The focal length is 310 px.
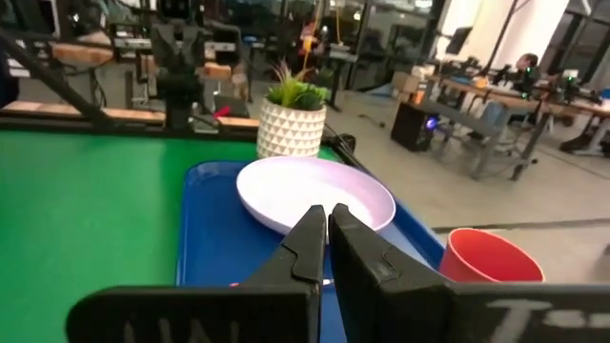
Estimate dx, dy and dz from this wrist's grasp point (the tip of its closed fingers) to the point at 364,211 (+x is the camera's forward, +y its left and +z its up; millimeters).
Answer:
(387, -88, -47)

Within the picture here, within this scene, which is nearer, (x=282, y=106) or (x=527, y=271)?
(x=527, y=271)

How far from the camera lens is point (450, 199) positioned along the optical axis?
2529 millimetres

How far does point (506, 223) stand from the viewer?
90.79 inches

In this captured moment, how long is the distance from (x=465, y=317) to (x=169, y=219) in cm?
42.3

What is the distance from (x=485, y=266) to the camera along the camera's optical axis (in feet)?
0.96

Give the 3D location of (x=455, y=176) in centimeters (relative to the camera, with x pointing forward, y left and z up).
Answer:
(300.4, -147.9, -6.6)

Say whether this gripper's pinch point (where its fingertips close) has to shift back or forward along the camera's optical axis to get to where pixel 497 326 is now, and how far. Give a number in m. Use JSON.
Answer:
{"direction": "back", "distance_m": 0.073}

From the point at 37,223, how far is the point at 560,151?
593.1cm

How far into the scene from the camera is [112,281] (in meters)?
0.30

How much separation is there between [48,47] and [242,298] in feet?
6.14

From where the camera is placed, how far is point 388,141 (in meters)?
3.69

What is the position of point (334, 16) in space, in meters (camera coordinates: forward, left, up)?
(4.432, -0.443, 2.203)

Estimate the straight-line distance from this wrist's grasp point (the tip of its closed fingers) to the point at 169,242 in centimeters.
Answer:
31.8

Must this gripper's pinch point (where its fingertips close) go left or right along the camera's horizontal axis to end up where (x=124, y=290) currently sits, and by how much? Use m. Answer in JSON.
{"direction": "left", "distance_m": 0.031}

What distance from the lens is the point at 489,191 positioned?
9.178 feet

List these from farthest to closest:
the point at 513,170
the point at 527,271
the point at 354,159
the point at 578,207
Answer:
the point at 513,170 → the point at 578,207 → the point at 354,159 → the point at 527,271

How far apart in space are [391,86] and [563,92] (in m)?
2.52

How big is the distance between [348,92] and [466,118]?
2400mm

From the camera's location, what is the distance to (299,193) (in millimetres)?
525

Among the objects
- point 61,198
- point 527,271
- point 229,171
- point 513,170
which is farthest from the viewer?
point 513,170

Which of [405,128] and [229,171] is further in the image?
[405,128]

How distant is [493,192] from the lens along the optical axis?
2786mm

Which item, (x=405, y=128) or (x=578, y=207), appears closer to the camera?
(x=578, y=207)

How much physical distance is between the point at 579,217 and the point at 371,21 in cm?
360.4

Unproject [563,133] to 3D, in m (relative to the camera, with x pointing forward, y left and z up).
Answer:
(4.846, -4.125, 0.570)

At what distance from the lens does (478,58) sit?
3842mm
